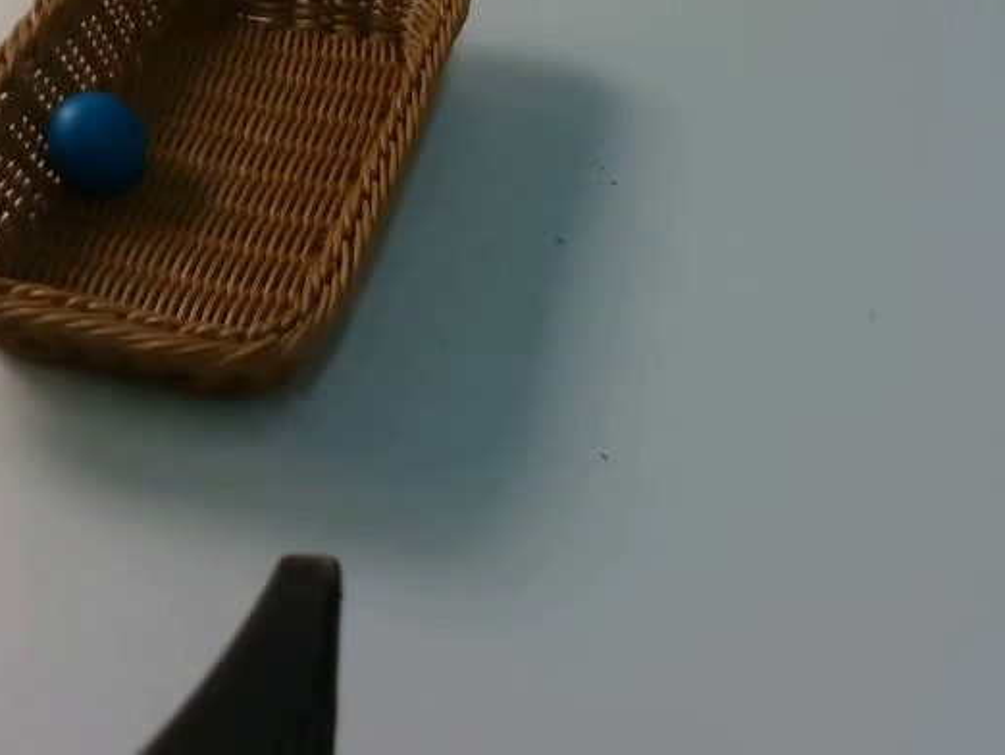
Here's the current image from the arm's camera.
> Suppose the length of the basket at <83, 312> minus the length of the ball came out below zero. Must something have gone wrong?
Yes.
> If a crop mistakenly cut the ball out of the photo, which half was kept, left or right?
Right.
